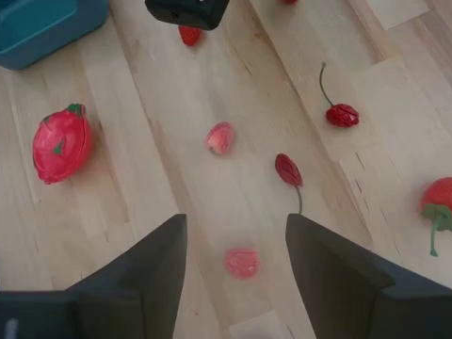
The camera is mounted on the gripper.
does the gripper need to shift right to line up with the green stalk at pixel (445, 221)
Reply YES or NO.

YES.

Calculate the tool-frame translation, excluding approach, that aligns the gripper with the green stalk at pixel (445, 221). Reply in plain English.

The in-plane displacement from the gripper axis to the green stalk at pixel (445, 221) amounts to 6 in right and 2 in down.

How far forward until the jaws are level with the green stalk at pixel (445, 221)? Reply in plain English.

Along where the gripper points, the separation between its tips and the green stalk at pixel (445, 221) is 3 in.

